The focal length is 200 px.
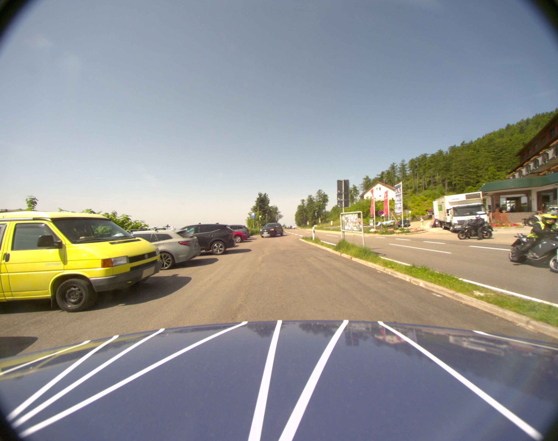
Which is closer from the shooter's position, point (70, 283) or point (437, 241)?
point (70, 283)

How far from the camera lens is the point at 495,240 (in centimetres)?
1360

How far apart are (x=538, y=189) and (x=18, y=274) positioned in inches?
1685

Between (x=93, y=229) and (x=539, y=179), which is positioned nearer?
(x=93, y=229)

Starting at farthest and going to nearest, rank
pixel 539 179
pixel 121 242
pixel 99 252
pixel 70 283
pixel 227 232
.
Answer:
pixel 539 179, pixel 227 232, pixel 121 242, pixel 99 252, pixel 70 283

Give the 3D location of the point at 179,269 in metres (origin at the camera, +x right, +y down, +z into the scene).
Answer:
(-3.86, 1.81, 7.52)

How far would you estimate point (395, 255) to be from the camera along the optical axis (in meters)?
9.09

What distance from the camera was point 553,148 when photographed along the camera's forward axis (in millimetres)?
23870

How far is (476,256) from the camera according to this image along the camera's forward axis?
27.5 feet

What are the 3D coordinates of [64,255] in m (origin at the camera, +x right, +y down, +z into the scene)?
(-4.01, 0.61, 3.64)

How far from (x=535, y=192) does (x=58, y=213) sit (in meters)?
45.5

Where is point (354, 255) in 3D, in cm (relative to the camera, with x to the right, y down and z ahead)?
(297, 132, 788)

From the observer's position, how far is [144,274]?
447cm

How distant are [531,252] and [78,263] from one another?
1151 centimetres

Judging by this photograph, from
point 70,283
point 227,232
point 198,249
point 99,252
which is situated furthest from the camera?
point 227,232

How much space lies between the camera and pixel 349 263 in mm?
7680

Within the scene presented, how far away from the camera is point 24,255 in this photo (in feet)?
12.8

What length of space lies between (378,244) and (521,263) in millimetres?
7291

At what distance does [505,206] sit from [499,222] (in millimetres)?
11753

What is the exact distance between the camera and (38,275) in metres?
3.58

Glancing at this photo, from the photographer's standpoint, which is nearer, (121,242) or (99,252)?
(99,252)

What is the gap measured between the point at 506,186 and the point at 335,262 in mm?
32464

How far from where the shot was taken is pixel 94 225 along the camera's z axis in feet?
15.4
